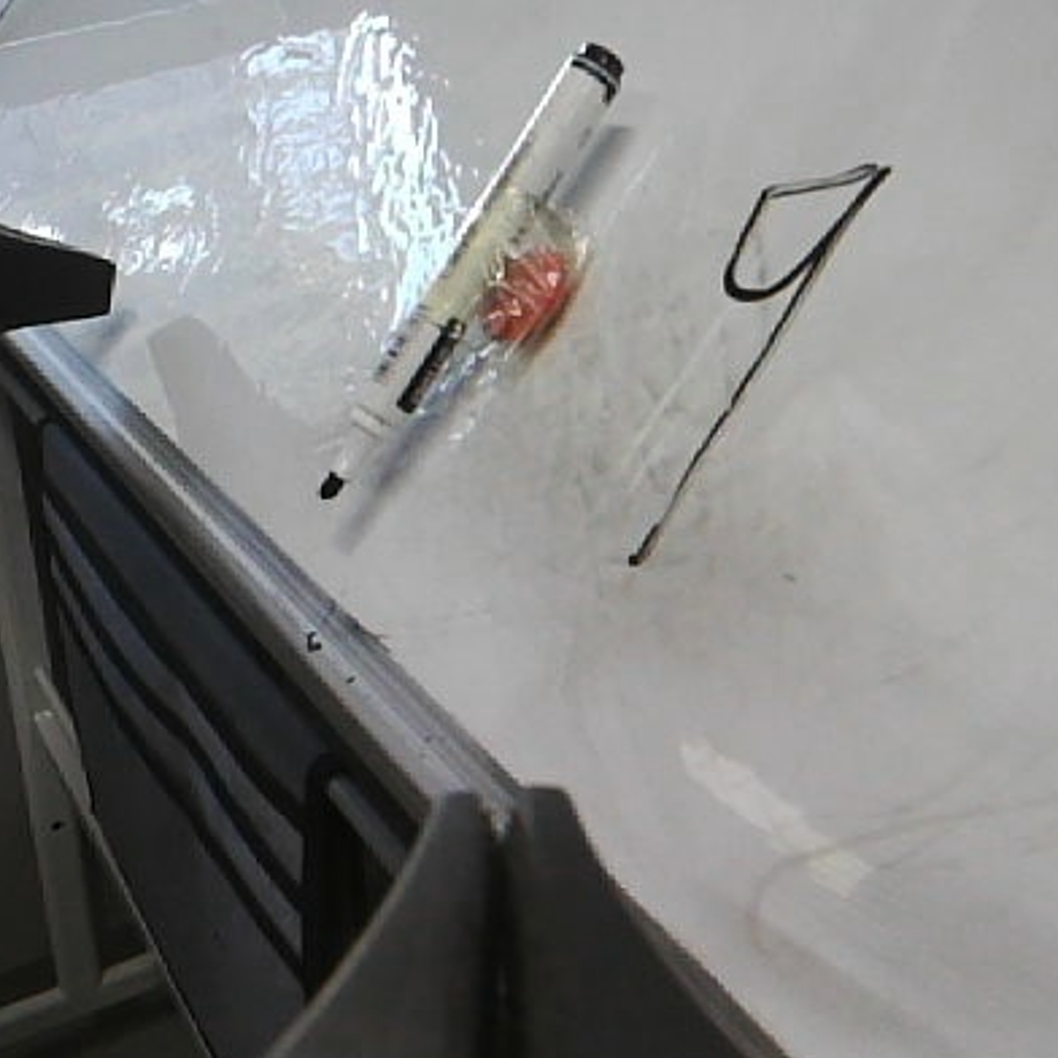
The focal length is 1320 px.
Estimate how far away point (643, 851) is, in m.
0.26
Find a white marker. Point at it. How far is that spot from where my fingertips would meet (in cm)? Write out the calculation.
Where the fingertips would meet: at (509, 886), depth ≈ 11.7 cm
White marker: at (549, 149), depth ≈ 34.5 cm
Ahead = object depth − fingertip depth = 34.5 − 11.7 = 22.8 cm
Right of the fingertips ≈ 1.2 cm
Down from the fingertips ≈ -13.1 cm
Distance = √(ahead² + right² + down²) = √(22.8² + 1.2² + (-13.1)²) = 26.3 cm
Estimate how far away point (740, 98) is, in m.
0.34
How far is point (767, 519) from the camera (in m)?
0.28
